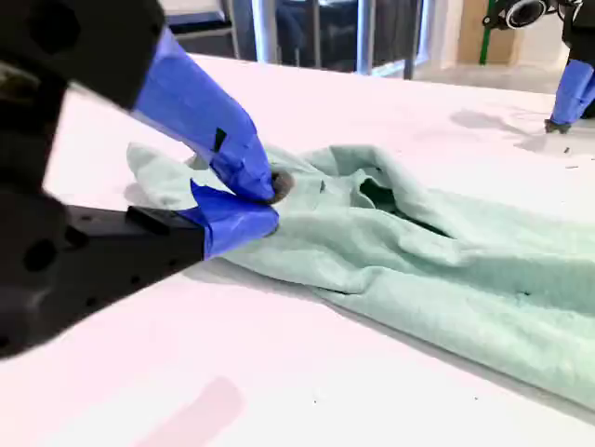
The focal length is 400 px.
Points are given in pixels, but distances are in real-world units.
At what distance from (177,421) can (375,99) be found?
0.50 m

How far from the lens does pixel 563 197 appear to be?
0.27 m

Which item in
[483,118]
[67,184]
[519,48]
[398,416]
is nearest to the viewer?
[398,416]

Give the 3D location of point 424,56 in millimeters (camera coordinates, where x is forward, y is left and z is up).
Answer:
(3261, -853, 1408)

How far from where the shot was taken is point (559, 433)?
0.408 ft

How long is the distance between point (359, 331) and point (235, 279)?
2.63 inches

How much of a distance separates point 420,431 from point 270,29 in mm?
2490

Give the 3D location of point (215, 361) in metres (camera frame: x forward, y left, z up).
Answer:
(0.150, 0.038, -0.060)

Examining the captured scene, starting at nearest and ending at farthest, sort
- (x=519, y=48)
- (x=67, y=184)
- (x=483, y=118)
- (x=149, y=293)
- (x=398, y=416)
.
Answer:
(x=398, y=416) < (x=149, y=293) < (x=67, y=184) < (x=483, y=118) < (x=519, y=48)

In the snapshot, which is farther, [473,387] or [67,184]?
[67,184]

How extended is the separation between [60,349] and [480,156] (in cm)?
31.6

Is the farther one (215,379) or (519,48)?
(519,48)

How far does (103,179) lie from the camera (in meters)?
0.31

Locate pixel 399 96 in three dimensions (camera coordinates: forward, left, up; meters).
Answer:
(0.562, -0.113, 0.183)

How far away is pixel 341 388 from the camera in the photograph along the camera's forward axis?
0.455 ft

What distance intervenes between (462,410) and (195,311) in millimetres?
110

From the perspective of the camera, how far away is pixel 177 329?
165 mm

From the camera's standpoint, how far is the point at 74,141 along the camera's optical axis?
1.282ft

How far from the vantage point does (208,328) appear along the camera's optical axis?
0.17 metres

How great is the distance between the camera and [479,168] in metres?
0.32

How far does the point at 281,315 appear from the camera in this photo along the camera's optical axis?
17.1cm

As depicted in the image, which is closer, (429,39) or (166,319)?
(166,319)
